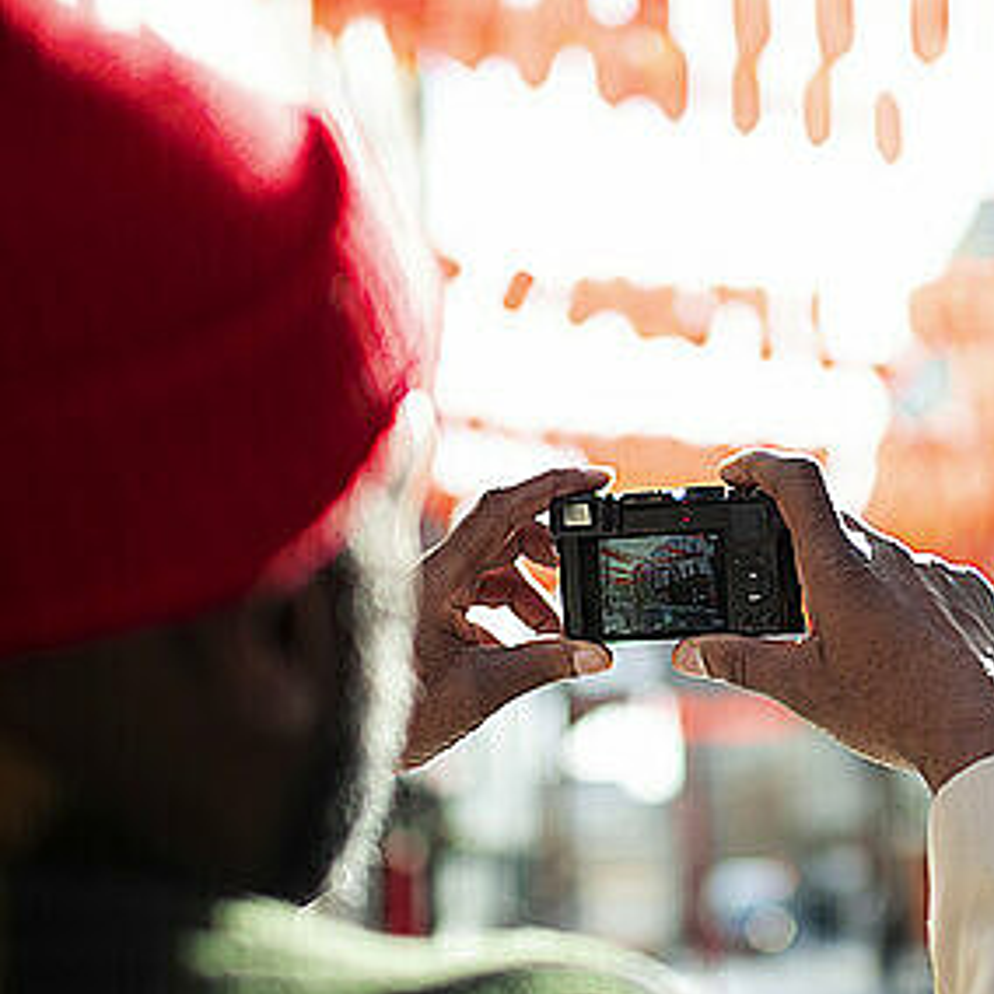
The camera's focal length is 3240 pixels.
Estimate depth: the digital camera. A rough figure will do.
About 1.5 meters

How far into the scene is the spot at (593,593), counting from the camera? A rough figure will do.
About 1.6 meters

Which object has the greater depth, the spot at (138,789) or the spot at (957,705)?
The spot at (957,705)

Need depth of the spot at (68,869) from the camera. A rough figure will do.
About 1.1 meters

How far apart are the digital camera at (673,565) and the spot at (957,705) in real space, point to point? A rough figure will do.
About 0.2 meters

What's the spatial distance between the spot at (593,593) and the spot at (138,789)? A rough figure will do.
About 0.4 meters

